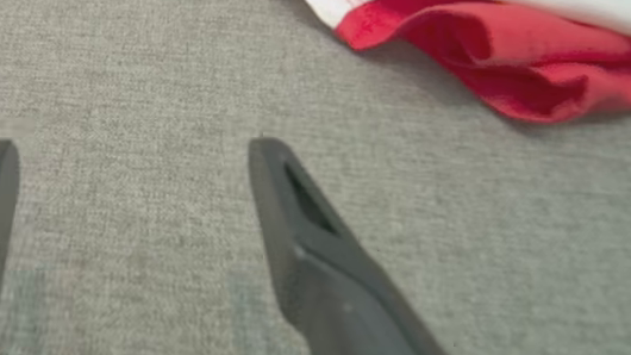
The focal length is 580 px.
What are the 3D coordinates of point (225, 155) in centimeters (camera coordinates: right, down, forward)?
(-2.3, -0.6, 15.1)

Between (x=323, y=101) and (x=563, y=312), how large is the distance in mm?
75

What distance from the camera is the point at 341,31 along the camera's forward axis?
0.18 metres

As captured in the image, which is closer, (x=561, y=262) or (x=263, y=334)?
(x=263, y=334)

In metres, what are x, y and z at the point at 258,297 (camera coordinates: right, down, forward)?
(-0.013, 0.026, 0.133)

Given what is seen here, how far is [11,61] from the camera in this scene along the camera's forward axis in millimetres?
151

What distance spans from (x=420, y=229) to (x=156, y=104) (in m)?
0.07

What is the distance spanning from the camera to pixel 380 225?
152 millimetres

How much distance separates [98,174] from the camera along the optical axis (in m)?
0.14

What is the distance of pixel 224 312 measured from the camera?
13.0cm

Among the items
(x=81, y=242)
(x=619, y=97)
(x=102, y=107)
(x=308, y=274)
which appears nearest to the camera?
(x=308, y=274)

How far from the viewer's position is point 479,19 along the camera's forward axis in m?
0.17

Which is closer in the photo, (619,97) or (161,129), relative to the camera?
(161,129)

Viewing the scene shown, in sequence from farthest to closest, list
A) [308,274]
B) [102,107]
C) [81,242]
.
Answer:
[102,107], [81,242], [308,274]

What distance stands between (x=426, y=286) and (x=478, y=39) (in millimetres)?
69

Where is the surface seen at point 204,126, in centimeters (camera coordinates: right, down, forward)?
(-2.9, -1.3, 15.5)

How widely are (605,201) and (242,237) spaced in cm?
9.6

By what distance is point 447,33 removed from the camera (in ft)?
0.59

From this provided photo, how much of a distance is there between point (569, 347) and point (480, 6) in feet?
0.29

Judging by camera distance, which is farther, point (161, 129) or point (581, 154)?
point (581, 154)

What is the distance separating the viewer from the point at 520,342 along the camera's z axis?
0.478ft

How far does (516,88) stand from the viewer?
18.3 centimetres
